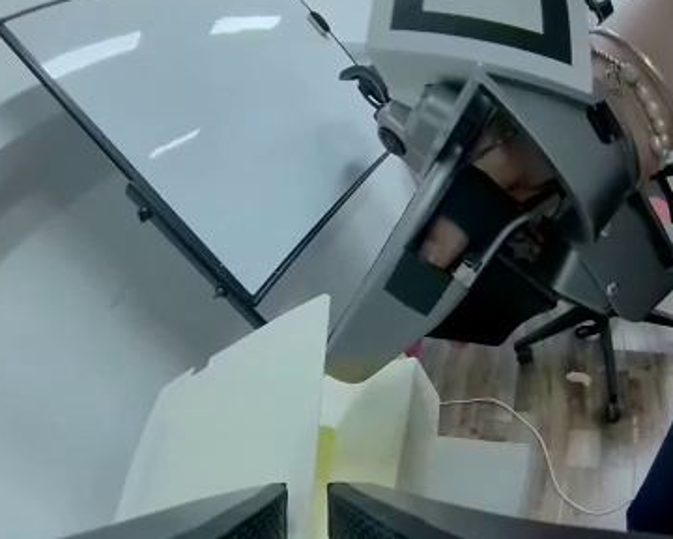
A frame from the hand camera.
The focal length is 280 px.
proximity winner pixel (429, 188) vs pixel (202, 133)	pixel (429, 188)
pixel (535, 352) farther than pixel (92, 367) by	44.4 cm
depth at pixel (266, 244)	61.1 cm
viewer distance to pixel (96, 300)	55.7 cm
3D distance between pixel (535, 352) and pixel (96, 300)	142.7 cm
